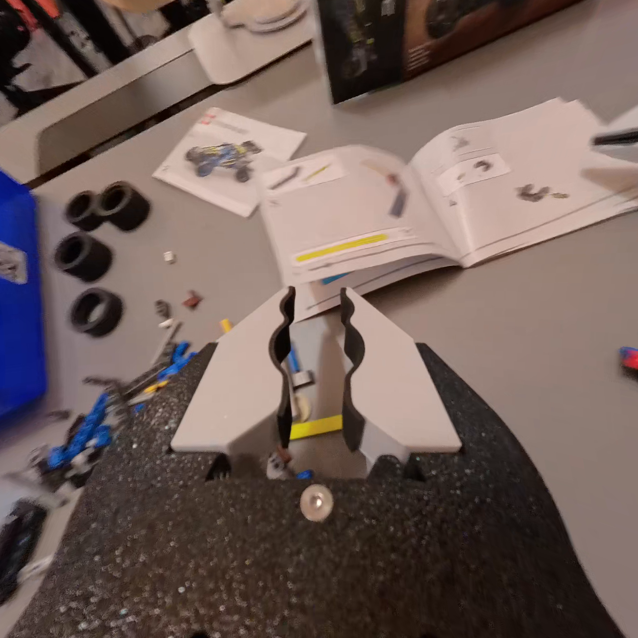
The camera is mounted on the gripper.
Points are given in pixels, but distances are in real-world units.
As the crow flies, the point at (476, 385) to the point at (2, 227) is 43.4 centimetres.
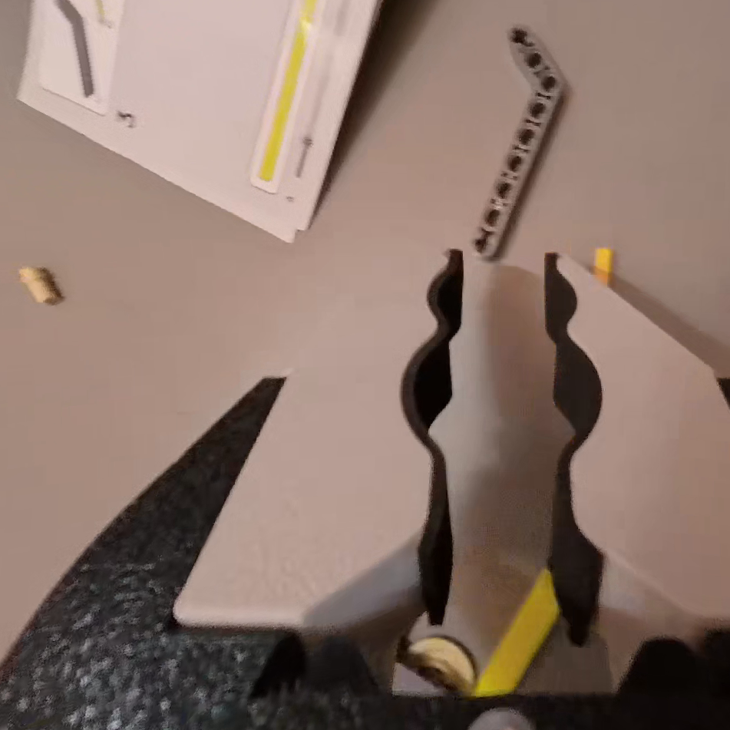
As the crow flies, the point at (535, 244) to the point at (48, 30) is 16.0 centimetres.
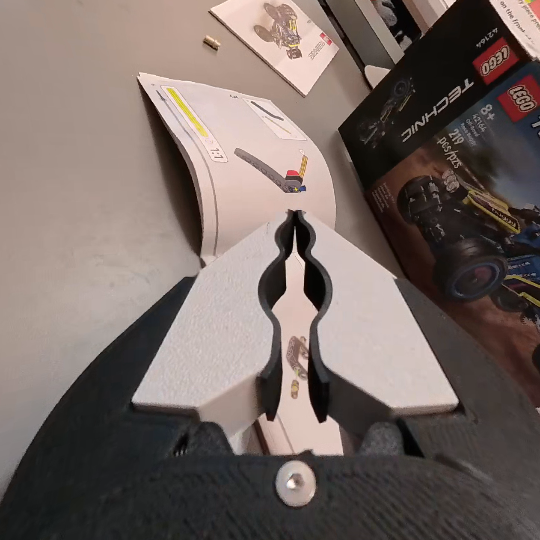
As the crow flies, the point at (389, 94) to the point at (223, 374) is 26.3 centimetres.
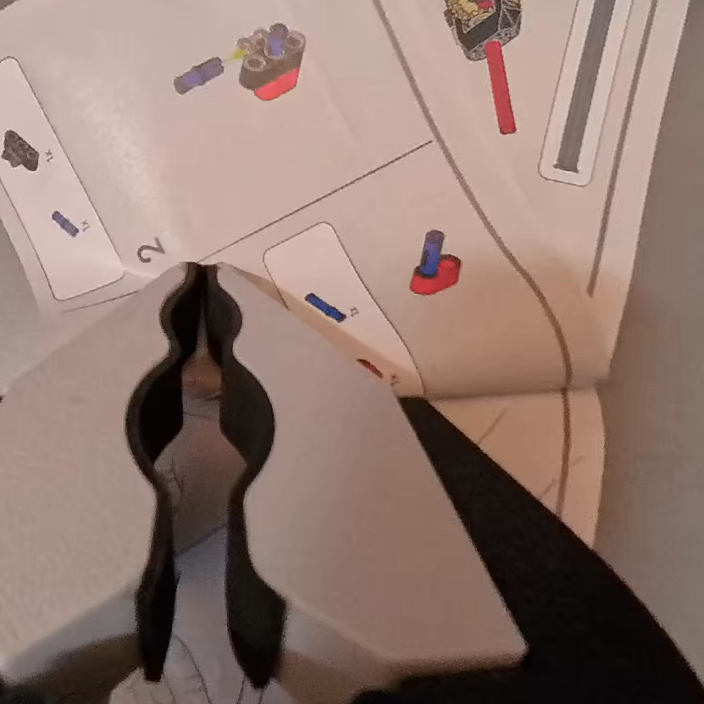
As the crow flies, the point at (188, 396) to the point at (583, 422) is 8.5 centimetres.
